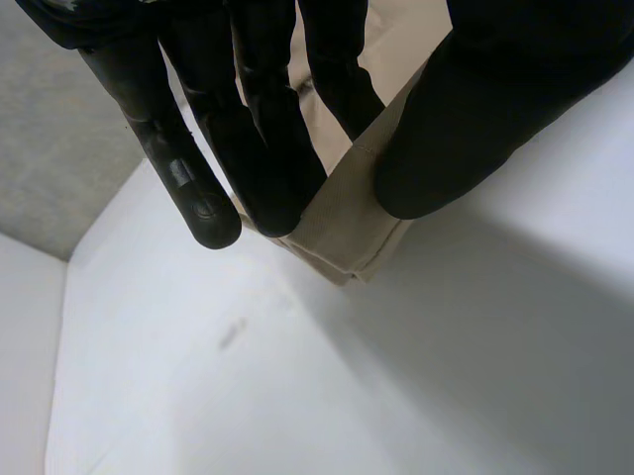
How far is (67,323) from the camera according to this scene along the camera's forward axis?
542 mm

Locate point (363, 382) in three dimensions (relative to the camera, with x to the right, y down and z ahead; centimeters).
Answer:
(2.2, 6.8, 18.6)

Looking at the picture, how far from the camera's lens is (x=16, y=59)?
1.923ft

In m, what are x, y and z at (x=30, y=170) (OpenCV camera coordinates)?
(-0.490, -0.120, 0.656)

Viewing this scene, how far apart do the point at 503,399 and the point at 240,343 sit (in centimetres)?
16.7

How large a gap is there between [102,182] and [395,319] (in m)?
0.70

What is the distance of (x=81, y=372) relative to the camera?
417 millimetres

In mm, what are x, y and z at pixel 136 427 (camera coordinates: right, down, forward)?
(-137, 142, 292)

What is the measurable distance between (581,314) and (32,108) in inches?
30.36

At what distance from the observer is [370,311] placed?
0.20m

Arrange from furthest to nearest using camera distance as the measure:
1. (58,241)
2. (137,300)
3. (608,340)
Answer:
(58,241) → (137,300) → (608,340)

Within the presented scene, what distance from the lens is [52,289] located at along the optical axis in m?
0.63

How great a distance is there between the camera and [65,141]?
659 mm

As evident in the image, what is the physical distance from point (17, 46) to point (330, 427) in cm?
71.5

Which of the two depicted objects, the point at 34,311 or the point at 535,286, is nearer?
the point at 535,286

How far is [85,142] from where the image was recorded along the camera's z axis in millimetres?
675

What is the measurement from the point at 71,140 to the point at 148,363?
51.9cm

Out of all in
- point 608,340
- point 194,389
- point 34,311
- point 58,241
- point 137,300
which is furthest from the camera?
point 58,241

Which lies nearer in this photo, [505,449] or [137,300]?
[505,449]

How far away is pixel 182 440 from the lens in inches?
9.81

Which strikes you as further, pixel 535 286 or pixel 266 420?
pixel 266 420

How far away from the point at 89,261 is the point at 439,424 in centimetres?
61.7

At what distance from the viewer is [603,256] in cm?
14.8
